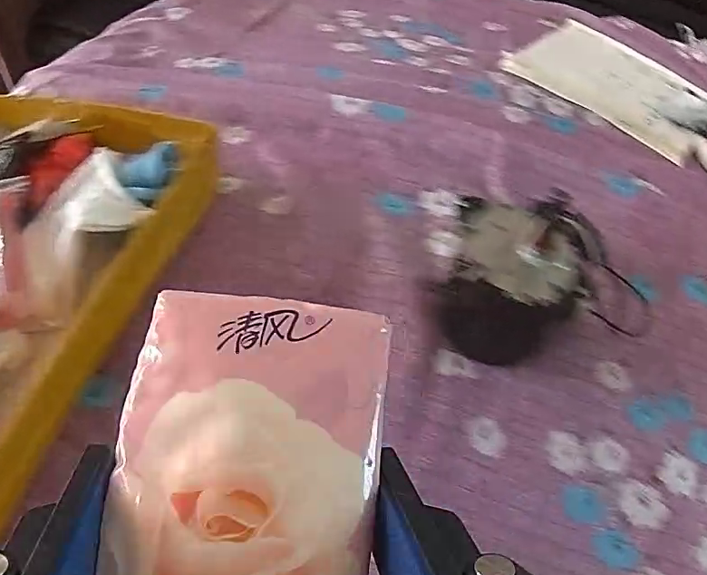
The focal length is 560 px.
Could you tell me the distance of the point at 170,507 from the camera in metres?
0.10

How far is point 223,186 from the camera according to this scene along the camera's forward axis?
34.2 cm

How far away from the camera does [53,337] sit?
0.25 metres

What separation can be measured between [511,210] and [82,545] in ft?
0.77

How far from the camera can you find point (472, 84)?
448 millimetres

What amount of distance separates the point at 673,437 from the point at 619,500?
5.1 centimetres

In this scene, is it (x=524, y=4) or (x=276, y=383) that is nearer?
(x=276, y=383)

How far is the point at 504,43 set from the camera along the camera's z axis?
20.31 inches

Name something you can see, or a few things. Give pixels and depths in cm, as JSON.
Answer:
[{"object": "yellow tray", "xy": [102, 337], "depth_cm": 23.7}, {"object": "purple flowered tablecloth", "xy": [518, 414], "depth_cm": 24.8}, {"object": "black pouch", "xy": [508, 287], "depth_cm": 23.1}, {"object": "white booklet", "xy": [599, 78], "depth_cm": 47.7}, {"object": "pink tissue pack", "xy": [246, 468], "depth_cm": 9.9}]

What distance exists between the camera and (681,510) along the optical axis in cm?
21.7

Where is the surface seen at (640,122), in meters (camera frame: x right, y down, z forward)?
(0.262, -0.145, 0.435)

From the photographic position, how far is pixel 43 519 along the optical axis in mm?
79

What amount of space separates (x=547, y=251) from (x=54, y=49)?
55.14 inches

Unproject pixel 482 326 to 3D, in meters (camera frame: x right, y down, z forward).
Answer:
(0.060, 0.017, 0.251)

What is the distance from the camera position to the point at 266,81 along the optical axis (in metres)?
0.43

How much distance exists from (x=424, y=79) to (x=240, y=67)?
15.8cm

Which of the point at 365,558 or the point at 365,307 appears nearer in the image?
the point at 365,558

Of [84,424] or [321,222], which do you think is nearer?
[84,424]
